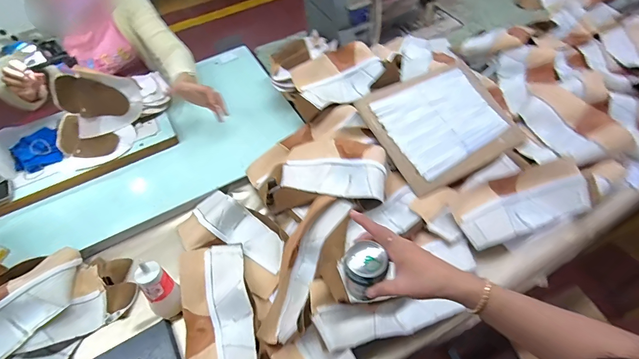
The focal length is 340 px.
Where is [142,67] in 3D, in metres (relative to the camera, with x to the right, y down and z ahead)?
(-0.611, -0.389, 1.178)

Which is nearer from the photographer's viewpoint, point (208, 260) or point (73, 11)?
point (208, 260)

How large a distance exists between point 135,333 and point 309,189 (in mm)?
467

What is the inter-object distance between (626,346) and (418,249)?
22.0cm

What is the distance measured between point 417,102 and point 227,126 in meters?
0.520

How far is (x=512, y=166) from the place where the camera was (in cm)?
83.3

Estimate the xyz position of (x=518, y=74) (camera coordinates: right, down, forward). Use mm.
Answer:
(585, -311, 1002)

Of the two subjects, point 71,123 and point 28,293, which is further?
point 71,123

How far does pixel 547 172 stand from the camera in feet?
2.644

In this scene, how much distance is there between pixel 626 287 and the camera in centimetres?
129.2

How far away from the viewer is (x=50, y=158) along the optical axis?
89.5 cm

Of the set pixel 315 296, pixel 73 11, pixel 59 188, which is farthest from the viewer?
pixel 73 11

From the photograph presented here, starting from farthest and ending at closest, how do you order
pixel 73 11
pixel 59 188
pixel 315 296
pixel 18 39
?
1. pixel 73 11
2. pixel 59 188
3. pixel 18 39
4. pixel 315 296

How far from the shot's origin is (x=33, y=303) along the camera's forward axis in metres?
0.640

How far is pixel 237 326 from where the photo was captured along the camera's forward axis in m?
0.673

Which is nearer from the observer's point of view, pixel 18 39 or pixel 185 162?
pixel 18 39

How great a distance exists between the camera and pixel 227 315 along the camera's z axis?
685 millimetres

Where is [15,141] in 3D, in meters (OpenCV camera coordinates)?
(-0.836, -0.105, 0.936)

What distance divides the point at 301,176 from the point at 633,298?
1363 mm

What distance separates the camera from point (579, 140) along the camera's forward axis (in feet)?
2.870

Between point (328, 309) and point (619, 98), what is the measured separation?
3.202ft

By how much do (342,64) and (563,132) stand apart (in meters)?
0.621

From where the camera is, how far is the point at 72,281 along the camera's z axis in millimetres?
715
